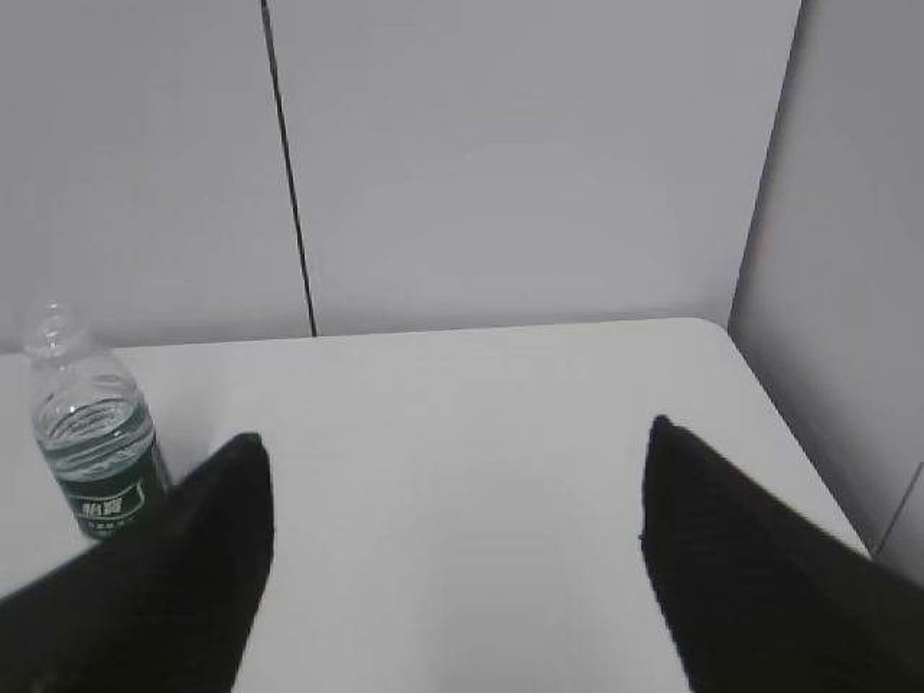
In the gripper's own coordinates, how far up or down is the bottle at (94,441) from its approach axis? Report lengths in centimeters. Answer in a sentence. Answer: The gripper's vertical error to the bottle at (94,441), expressed in its own frame, is 15.0 centimeters down.
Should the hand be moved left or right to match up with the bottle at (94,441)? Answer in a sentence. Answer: Relative to the gripper, the bottle at (94,441) is on the left.
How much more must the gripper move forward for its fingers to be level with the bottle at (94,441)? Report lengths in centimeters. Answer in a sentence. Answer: The bottle at (94,441) lies ahead of the gripper tips, along the gripper axis, by 23.6 centimeters.
